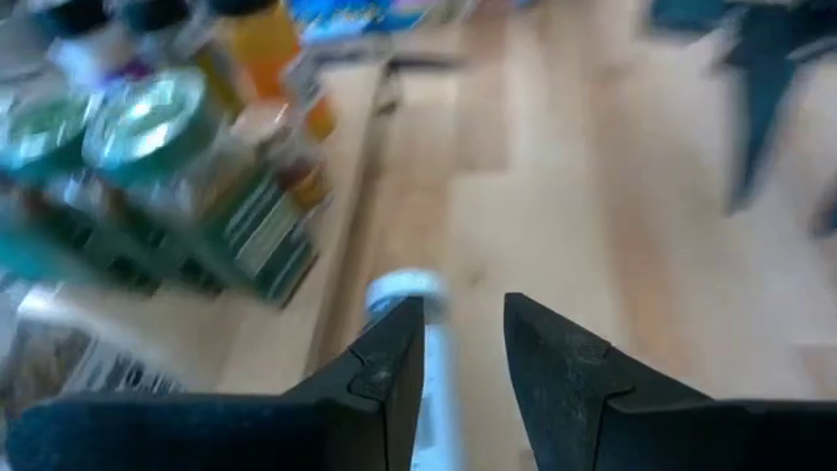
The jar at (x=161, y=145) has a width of 0.044 m.
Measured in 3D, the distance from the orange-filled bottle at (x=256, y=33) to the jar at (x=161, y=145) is 0.123 m.
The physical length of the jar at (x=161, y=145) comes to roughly 0.109 m.
